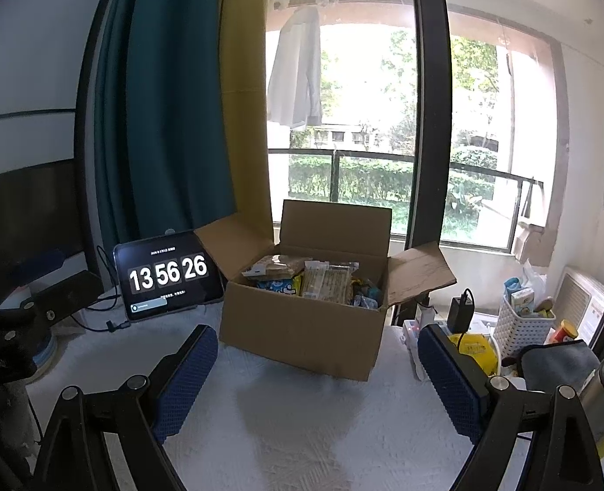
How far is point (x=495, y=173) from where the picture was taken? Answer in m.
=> 1.671 metres.
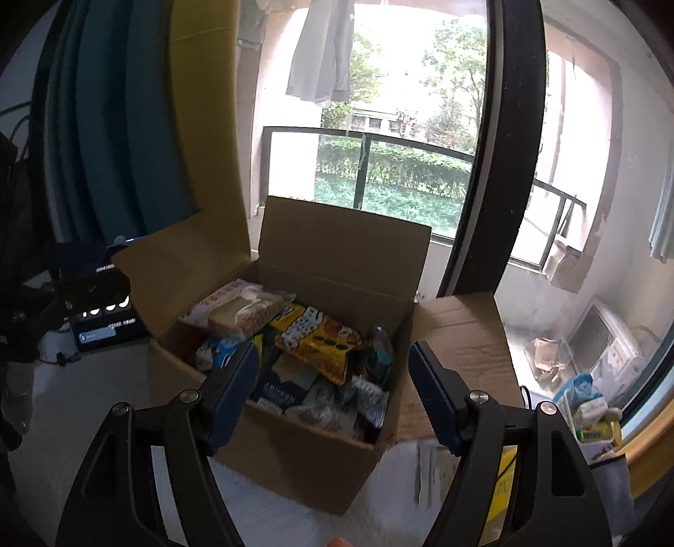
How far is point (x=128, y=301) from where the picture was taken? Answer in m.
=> 0.351 metres.
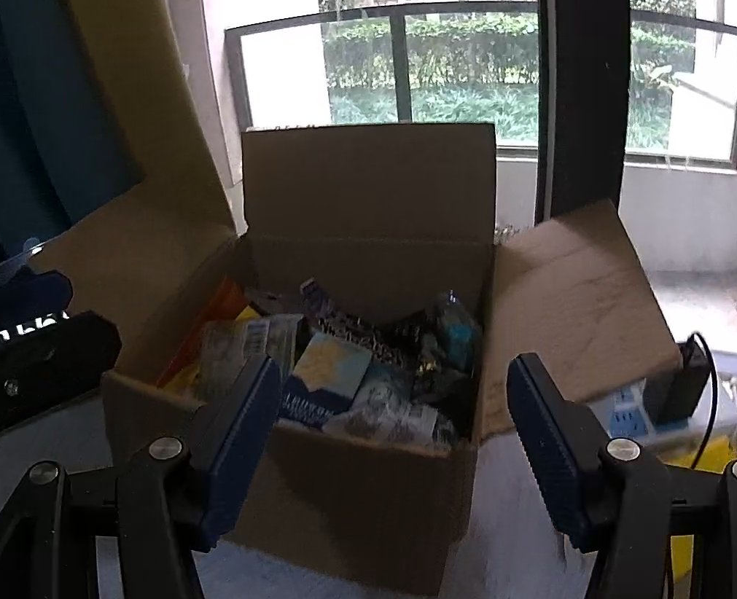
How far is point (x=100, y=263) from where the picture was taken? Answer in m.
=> 0.341 metres.
